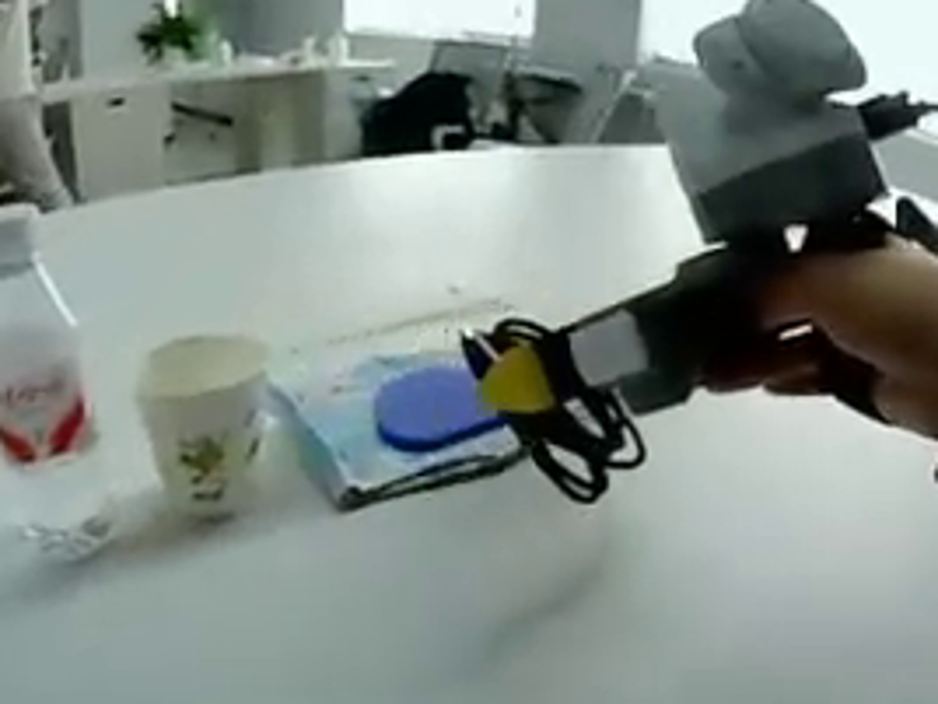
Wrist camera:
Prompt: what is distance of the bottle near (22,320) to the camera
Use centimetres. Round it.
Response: The bottle near (22,320) sits about 29 centimetres away.

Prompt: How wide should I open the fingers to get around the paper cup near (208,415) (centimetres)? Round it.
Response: Close to 6 centimetres.

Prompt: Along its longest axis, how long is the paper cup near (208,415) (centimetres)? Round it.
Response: 10 centimetres or so.

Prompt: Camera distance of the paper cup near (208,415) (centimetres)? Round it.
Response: 35 centimetres.

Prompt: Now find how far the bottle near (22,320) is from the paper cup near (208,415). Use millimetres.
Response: It's about 100 millimetres.

